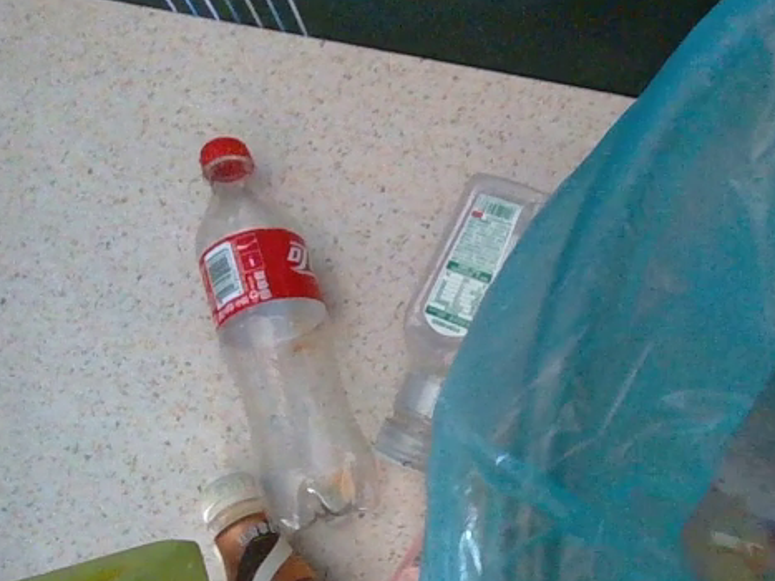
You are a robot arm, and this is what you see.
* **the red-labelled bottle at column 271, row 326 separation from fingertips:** 0.280 m
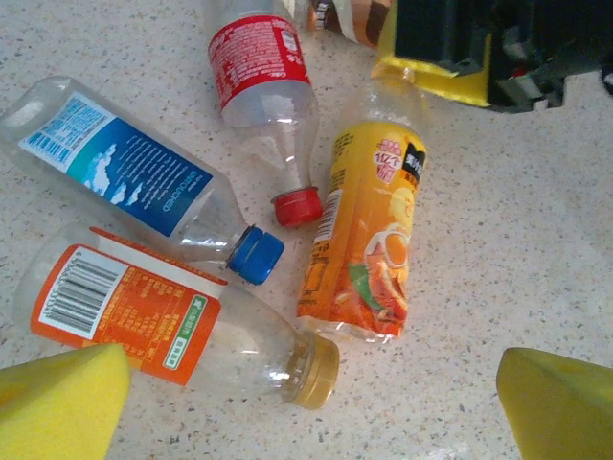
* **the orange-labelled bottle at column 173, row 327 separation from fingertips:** 0.099 m
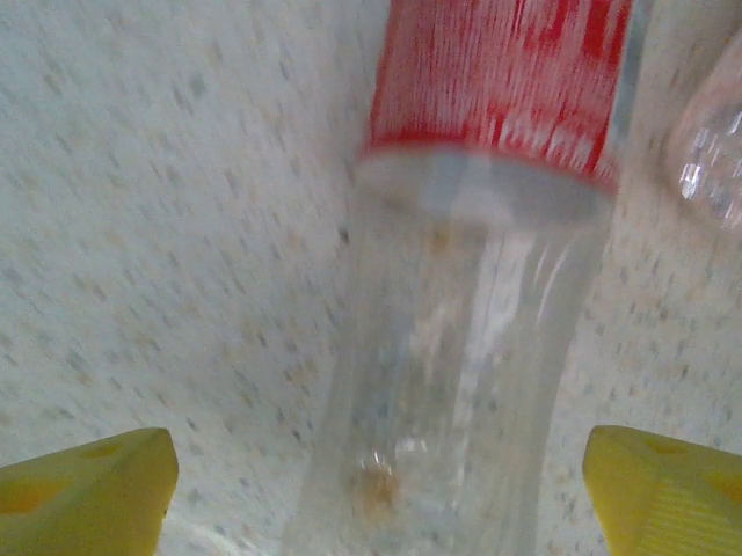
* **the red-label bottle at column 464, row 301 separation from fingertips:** 0.066 m
